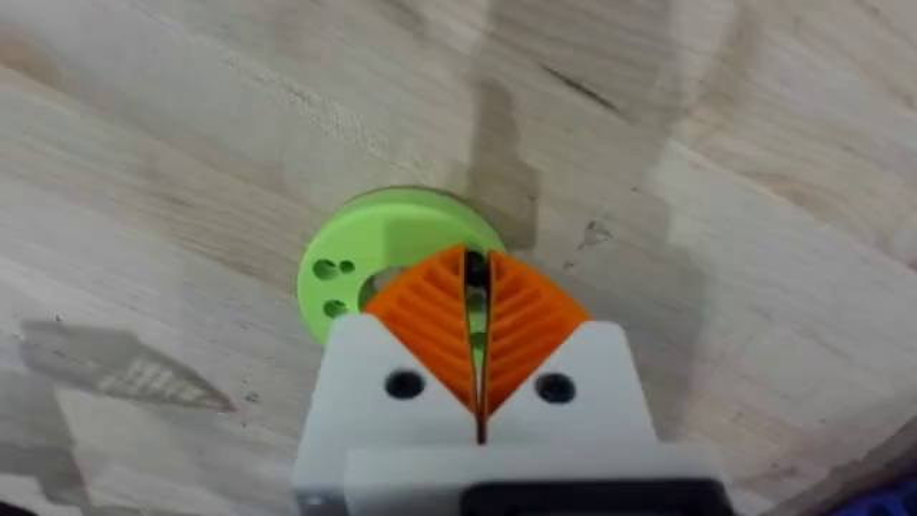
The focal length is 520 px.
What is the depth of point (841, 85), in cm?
17.9
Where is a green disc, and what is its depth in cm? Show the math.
Location: (396, 224)
Endpoints: (298, 292), (464, 205)
Apparent size = sqrt((464 - 298)^2 + (292 - 205)^2) = 187 px
True size: about 7.6 cm
Depth = focal length * true size / apparent size = 520 * 7.6 / 187 = 21.1 cm
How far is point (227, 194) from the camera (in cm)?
21.4
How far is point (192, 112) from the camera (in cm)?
19.8
